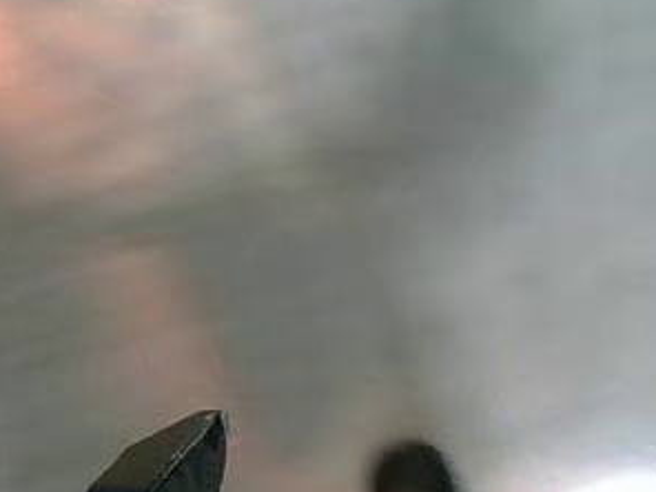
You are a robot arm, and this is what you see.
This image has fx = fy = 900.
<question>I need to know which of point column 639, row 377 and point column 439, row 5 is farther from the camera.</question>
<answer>Point column 439, row 5</answer>
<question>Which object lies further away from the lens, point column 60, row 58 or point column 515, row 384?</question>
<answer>Point column 60, row 58</answer>
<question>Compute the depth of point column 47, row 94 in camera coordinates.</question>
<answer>81 centimeters</answer>
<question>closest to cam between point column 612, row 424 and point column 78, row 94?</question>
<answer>Point column 612, row 424</answer>
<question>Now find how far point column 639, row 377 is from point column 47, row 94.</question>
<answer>55 centimeters</answer>
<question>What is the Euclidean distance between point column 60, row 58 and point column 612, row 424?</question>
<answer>55 centimeters</answer>
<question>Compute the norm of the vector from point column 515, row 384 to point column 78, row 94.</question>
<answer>45 centimeters</answer>
